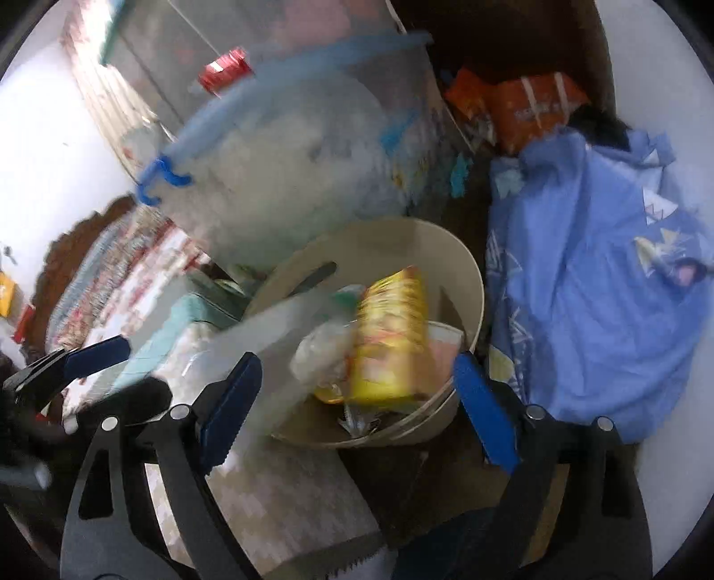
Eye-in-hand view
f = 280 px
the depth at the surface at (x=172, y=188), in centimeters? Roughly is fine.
About 31cm from the camera.
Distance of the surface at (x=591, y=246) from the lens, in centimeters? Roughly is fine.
That's 29cm.
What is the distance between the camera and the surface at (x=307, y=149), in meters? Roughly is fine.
0.22m, roughly.
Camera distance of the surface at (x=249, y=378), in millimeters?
The camera is 101mm from the surface at (x=249, y=378).
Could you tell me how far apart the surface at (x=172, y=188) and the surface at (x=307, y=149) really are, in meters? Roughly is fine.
Roughly 0.24m in a straight line.
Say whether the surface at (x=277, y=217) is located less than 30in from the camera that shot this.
Yes.
